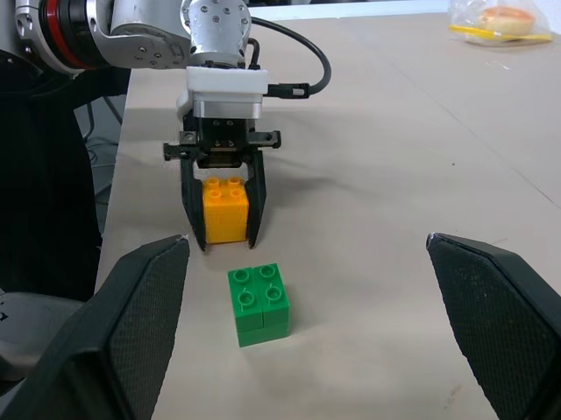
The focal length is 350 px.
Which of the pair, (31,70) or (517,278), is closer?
(517,278)

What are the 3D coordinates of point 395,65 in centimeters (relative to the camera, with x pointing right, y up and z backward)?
(18.4, 22.5, -53.1)

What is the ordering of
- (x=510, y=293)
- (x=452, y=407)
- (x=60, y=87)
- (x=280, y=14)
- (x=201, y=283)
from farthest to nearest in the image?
(x=280, y=14), (x=60, y=87), (x=201, y=283), (x=452, y=407), (x=510, y=293)

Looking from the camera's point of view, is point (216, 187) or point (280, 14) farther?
point (280, 14)

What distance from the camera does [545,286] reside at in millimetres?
67

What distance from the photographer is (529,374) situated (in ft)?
0.206

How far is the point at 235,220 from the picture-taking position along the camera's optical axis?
0.248 m

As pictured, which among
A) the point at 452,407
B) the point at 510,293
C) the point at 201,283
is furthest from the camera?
the point at 201,283

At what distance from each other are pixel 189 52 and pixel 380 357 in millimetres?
249

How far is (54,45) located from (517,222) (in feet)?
1.299

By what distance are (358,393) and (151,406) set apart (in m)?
0.148

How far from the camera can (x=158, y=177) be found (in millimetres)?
320

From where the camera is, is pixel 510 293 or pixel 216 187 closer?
pixel 510 293

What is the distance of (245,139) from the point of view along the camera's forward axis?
0.248 metres

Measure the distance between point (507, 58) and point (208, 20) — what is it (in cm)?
53.8

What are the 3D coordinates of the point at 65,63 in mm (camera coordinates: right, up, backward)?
(-173, 120, -279)

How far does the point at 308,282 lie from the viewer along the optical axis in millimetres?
237

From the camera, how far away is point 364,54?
0.560 metres

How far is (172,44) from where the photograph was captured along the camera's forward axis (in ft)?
0.851

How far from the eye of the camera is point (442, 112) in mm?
420

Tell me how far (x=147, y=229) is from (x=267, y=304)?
13.5 centimetres

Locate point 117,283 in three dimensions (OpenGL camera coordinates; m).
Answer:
(-0.031, -0.015, -0.068)

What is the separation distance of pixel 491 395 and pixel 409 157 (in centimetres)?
30.1
